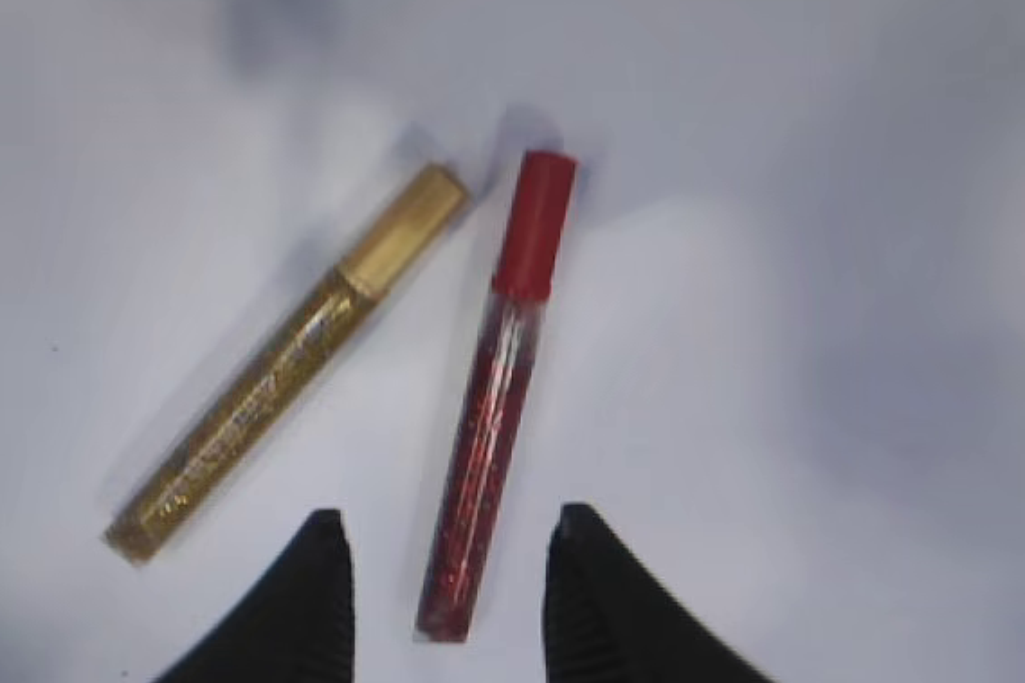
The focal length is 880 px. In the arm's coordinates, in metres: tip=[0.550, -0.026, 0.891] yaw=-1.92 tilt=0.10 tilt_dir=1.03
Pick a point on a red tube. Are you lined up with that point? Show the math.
Red tube: at (494, 397)
Spot straight below the gripper: (475, 296)
Error right in the picture ≈ 0.005 m
Error up in the picture ≈ -0.019 m
Picture right, in the arm's axes = (cos(yaw), sin(yaw)) = (cos(-1.92), sin(-1.92)) = (-0.342, -0.940)
Picture up, in the arm's axes = (-sin(yaw), cos(yaw)) = (0.940, -0.342)
Move = error right · picture right + error up · picture up = 0.005 · (-0.342, -0.940) + (-0.019) · (0.940, -0.342) = (-0.020, 0.002) m
Goal = tip + move = (0.550, -0.026) + (-0.020, 0.002) = (0.530, -0.024) m
Length of the move = √((-0.020)² + 0.002²) = 0.02010 m
Lined up (within 0.02 m)? 0.02010 ≥ 0.02, so no
